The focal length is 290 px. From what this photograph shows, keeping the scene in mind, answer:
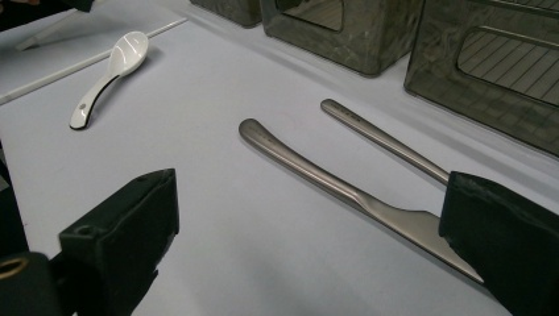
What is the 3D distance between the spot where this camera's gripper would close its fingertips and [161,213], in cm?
5.5

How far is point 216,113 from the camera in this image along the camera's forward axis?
23.8 cm

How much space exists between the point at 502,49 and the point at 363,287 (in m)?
0.242

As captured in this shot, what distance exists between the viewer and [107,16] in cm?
42.6

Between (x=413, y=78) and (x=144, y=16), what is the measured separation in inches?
14.93

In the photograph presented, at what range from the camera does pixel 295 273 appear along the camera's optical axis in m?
0.145

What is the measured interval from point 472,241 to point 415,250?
72 millimetres

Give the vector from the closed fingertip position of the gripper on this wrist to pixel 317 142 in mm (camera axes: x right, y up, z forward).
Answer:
(18, 17, 90)

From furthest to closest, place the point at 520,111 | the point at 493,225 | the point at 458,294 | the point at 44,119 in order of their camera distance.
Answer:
the point at 44,119 > the point at 520,111 > the point at 458,294 > the point at 493,225

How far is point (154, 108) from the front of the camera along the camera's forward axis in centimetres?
25.5

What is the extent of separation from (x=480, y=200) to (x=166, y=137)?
0.210 metres

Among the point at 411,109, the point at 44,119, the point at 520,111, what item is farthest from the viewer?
the point at 44,119

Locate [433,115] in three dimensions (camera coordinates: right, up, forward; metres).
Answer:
(0.111, 0.031, 0.206)

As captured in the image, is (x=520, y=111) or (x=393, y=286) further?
(x=520, y=111)

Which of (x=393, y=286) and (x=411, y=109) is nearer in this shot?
(x=393, y=286)

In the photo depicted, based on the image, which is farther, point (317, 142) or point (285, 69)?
point (285, 69)

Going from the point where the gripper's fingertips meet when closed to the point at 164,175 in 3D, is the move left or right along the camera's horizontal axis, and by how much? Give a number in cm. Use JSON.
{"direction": "left", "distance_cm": 4.1}

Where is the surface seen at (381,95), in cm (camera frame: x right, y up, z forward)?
(8.1, 5.0, 22.7)

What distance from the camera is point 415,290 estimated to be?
0.433ft

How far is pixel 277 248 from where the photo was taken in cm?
15.5

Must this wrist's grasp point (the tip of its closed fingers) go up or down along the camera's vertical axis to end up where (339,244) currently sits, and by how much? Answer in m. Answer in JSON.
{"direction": "down", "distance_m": 0.039}

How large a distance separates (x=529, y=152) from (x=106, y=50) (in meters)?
0.421

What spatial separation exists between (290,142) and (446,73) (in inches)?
4.58

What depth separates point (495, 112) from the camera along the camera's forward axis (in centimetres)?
18.5

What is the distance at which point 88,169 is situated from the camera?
215mm

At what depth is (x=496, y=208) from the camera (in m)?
0.071

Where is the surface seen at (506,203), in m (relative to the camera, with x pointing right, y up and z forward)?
(0.055, -0.011, 0.069)
